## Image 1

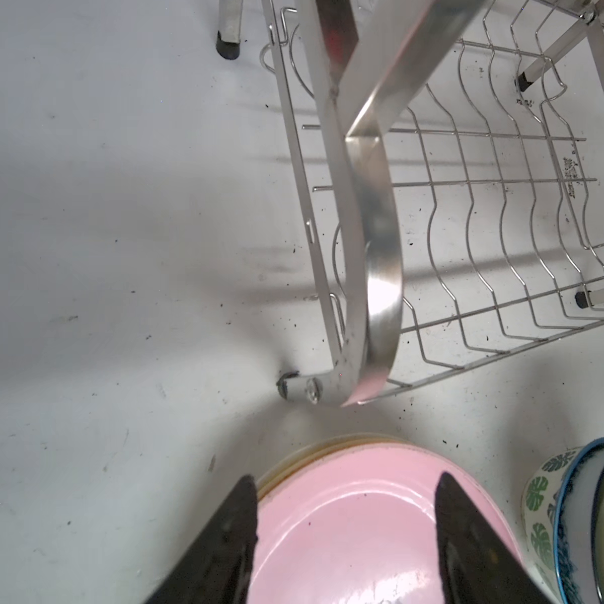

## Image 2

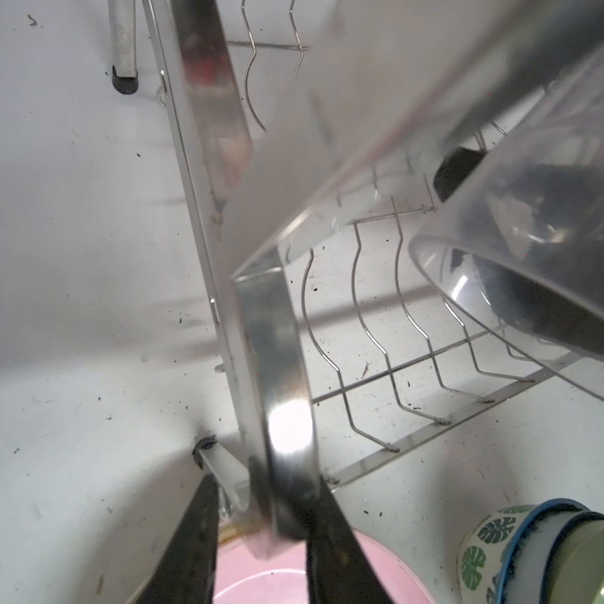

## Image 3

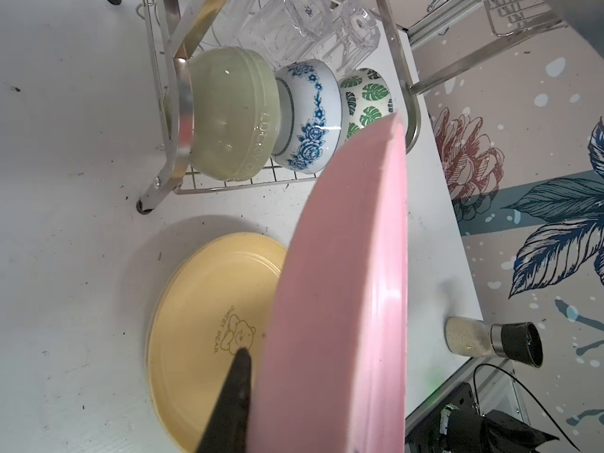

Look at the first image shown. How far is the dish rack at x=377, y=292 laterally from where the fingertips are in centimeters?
right by 1.0 cm

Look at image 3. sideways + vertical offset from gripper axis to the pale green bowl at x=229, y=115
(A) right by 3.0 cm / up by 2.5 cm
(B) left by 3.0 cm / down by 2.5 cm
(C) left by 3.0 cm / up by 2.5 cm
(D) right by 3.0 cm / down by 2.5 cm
(C) left by 3.0 cm / up by 2.5 cm

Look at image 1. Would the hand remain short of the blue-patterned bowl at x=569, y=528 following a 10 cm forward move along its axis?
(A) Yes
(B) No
(B) No

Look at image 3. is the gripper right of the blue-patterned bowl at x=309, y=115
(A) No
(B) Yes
(A) No

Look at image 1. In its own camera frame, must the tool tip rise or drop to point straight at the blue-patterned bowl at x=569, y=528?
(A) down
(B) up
(A) down

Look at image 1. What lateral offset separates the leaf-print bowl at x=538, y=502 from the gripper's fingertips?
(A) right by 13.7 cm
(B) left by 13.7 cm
(A) right by 13.7 cm

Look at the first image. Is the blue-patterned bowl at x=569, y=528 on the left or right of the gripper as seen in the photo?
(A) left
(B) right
(B) right

